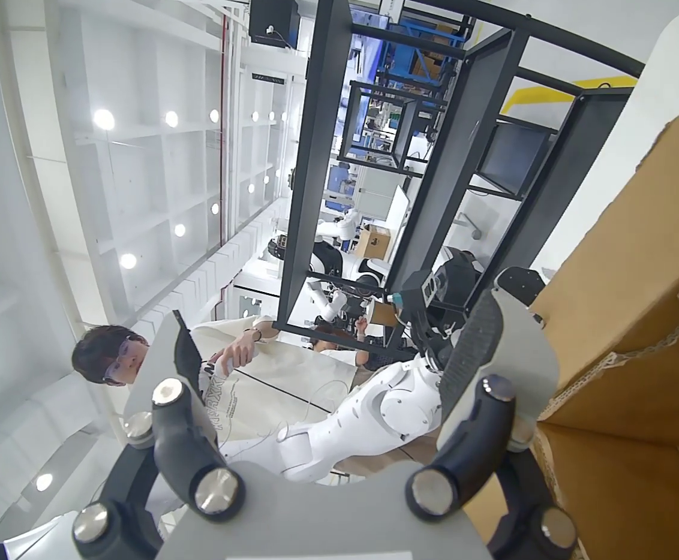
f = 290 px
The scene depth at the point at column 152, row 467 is 7.5cm.
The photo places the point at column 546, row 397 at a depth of 7.4cm.
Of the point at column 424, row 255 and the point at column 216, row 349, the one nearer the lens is the point at column 424, row 255.
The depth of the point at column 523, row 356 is 7.6cm.
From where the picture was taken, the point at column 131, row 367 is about 80.8cm away.
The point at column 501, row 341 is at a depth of 7.8cm.
